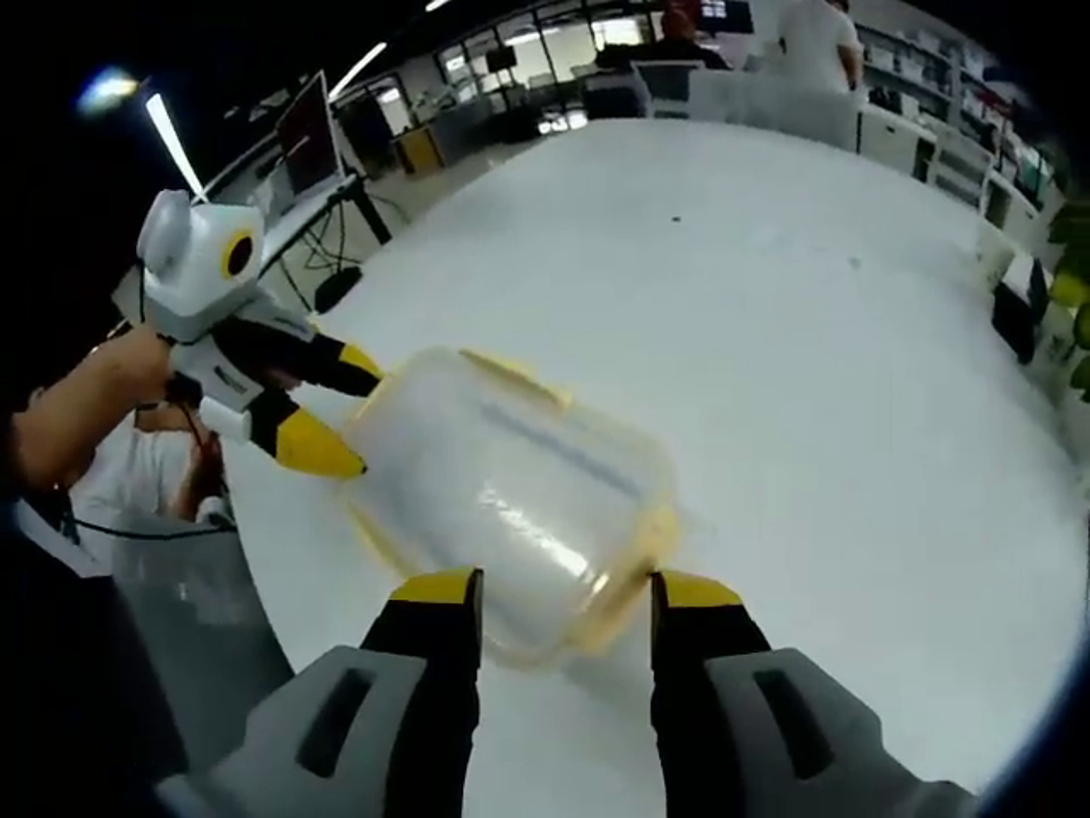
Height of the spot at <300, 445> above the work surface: 11.0 centimetres
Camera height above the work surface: 19.9 centimetres
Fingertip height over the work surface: 6.3 centimetres
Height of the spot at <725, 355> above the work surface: 0.0 centimetres
